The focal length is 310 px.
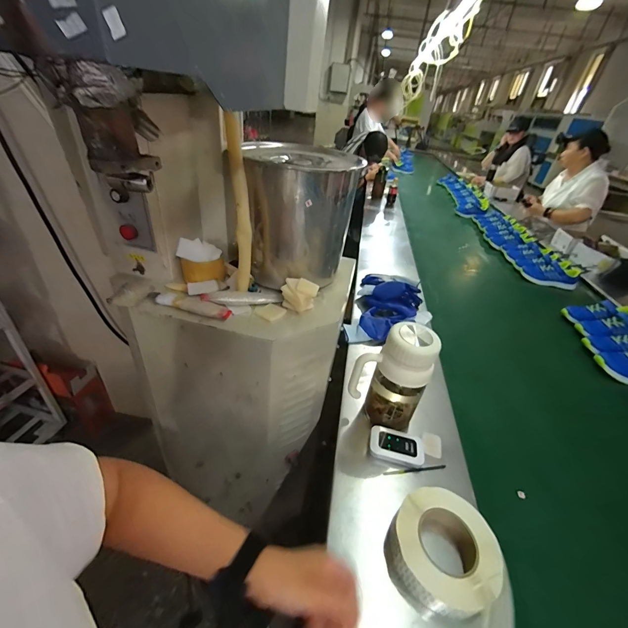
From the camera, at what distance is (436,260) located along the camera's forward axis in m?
1.41

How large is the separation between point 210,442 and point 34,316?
0.89 metres

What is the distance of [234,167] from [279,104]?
5.01 inches

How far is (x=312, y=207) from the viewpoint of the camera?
1.917 feet

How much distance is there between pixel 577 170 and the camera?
1.83 m

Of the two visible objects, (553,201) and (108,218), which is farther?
(553,201)

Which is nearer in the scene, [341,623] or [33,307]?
[341,623]

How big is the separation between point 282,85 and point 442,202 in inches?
96.73

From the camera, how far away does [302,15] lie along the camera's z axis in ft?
1.15

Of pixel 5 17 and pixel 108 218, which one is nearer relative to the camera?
pixel 5 17

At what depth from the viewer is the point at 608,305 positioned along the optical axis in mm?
1037

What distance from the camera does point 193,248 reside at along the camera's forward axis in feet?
1.96

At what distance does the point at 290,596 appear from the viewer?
0.998 ft

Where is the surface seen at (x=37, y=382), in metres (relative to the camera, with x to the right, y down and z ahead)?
(-0.947, 0.237, 1.047)

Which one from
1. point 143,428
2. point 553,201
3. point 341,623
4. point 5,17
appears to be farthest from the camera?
point 553,201

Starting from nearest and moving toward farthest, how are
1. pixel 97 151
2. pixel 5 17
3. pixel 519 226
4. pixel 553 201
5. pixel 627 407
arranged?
pixel 5 17 < pixel 97 151 < pixel 627 407 < pixel 519 226 < pixel 553 201

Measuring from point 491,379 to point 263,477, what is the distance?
2.110ft

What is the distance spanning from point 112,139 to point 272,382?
437mm

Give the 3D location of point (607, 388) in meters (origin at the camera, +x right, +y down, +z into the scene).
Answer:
(0.777, 0.197, 0.808)

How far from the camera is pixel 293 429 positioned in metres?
0.71

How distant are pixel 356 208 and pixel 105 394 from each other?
7.567 ft

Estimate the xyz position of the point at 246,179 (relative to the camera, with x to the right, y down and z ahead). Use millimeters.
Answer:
(-117, -236, 534)

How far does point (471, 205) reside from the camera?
6.815 feet
